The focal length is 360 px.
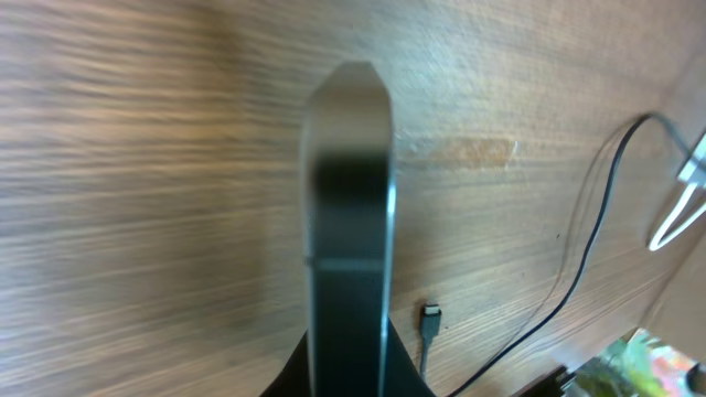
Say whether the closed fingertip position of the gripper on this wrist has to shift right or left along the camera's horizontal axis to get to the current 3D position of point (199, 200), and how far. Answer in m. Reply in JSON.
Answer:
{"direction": "left", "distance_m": 0.047}

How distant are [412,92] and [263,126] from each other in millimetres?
59

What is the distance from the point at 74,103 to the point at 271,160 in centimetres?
5.3

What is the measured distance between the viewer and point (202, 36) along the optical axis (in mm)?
92

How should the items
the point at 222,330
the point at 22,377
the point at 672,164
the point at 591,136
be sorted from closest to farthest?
1. the point at 22,377
2. the point at 222,330
3. the point at 591,136
4. the point at 672,164

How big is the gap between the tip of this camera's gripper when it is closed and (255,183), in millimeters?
55

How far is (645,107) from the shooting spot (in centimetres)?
26.2

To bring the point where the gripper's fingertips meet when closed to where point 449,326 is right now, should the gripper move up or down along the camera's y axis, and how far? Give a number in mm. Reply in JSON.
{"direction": "down", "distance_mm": 55}

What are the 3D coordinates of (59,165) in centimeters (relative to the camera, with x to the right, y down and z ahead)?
(-7.3, -0.8, 8.8)

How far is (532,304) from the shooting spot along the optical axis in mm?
323

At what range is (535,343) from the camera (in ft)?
1.27

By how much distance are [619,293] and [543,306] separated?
26.3 centimetres

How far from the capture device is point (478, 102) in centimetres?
15.9

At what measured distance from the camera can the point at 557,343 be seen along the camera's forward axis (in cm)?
44.4

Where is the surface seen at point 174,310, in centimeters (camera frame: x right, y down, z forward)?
(-6.2, 3.8, 12.3)

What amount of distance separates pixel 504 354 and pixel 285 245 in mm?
305

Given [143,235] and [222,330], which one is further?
[222,330]

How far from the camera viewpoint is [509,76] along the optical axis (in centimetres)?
16.3

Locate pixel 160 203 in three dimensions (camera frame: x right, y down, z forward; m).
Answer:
(-0.057, 0.001, 0.105)

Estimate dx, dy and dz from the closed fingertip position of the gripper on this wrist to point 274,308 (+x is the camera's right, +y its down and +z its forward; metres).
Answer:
(-0.032, 0.011, 0.053)

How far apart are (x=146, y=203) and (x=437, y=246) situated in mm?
141

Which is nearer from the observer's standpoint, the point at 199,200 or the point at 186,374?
the point at 199,200

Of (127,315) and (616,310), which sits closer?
(127,315)

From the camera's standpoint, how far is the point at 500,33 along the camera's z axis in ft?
0.49

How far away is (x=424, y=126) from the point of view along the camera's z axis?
148 mm

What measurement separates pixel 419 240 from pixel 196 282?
0.11 metres

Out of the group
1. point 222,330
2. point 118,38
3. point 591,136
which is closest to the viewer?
point 118,38
